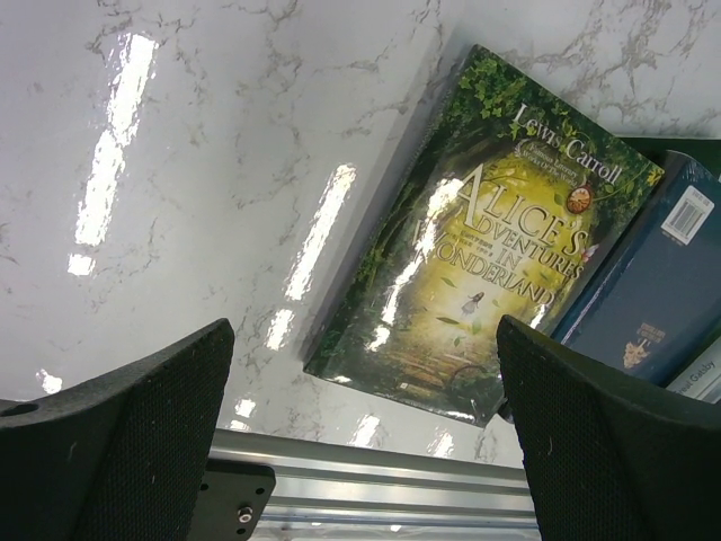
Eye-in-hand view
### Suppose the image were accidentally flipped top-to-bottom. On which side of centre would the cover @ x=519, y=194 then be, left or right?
Right

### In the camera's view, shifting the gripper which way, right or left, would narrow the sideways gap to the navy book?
Right

